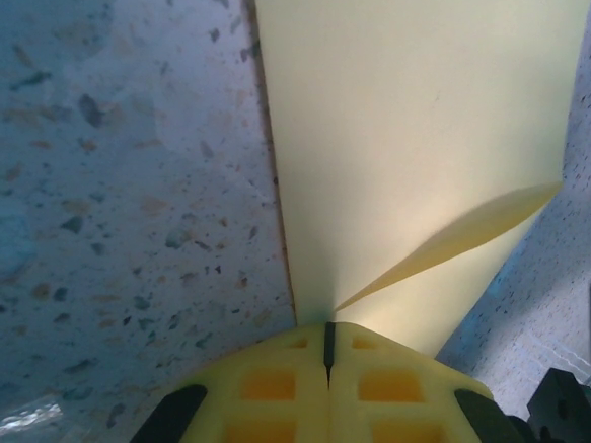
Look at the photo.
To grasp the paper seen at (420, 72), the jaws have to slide right.
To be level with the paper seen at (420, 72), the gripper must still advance 1.4 centimeters.
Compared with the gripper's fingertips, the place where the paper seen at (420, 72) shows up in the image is higher.
